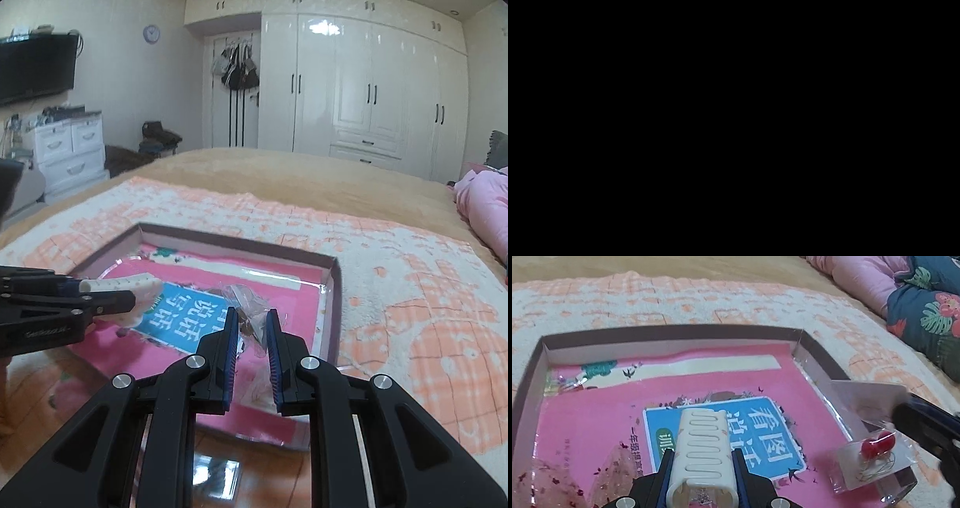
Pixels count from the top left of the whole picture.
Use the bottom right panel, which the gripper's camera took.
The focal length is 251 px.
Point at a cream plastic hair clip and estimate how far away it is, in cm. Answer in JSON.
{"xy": [702, 455], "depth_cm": 10.7}
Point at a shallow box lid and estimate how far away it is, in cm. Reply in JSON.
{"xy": [536, 367], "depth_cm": 18.6}
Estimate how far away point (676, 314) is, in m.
0.332
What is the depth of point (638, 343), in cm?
24.1
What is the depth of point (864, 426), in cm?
20.8
